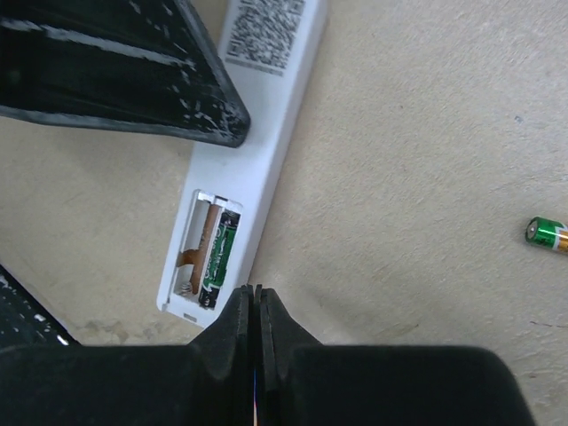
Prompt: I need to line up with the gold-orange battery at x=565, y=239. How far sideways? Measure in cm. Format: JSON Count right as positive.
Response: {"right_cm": 11.0}

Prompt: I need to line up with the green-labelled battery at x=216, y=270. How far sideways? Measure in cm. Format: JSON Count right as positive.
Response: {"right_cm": -1.8}

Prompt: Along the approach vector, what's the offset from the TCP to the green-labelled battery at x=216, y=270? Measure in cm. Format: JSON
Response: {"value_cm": 1.8}

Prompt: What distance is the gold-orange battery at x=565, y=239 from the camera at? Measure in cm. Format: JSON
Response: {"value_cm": 13.5}

